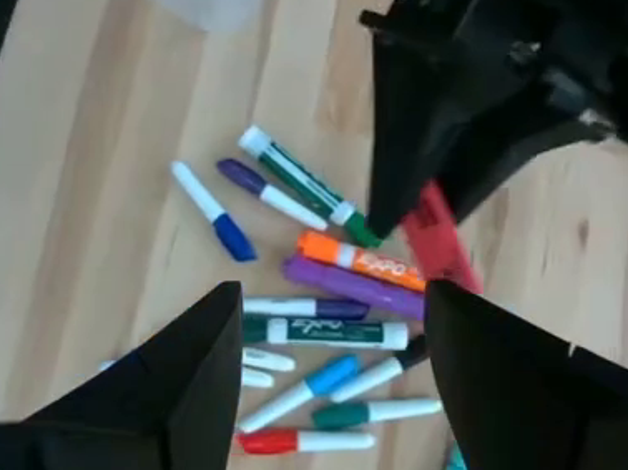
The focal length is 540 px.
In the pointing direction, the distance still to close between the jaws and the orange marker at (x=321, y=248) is 23.9 cm.
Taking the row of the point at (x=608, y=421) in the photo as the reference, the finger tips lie above it.
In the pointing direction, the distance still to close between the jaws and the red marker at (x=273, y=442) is 17.7 cm.
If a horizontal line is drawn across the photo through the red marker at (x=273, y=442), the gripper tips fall above it.
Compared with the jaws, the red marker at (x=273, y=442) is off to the left.
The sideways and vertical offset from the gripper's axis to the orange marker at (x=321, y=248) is 0.8 cm right and 9.3 cm down.
